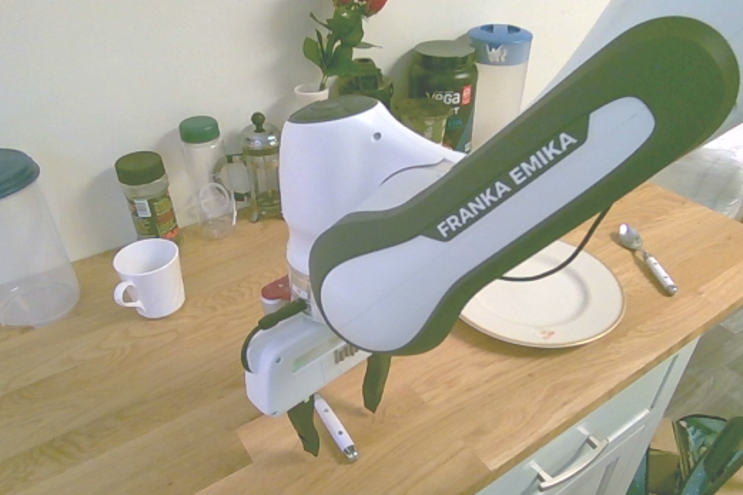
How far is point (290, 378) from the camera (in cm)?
48.0
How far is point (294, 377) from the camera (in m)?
0.483
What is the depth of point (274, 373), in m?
0.463
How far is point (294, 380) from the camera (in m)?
0.485
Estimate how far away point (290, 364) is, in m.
0.473
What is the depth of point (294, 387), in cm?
48.9
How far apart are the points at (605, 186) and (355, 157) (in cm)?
18.5
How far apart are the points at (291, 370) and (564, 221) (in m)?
0.283
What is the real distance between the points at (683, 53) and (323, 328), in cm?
33.4
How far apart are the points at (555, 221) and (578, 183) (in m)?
0.022
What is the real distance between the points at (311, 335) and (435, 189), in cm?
22.0
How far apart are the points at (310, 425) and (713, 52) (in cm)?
43.8
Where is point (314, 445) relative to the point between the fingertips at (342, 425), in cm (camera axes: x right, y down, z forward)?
-2.7, 0.8, -4.3
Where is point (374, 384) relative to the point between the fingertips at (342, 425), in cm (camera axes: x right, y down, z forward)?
3.4, -4.5, -0.2
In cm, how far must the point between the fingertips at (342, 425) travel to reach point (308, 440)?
5.9
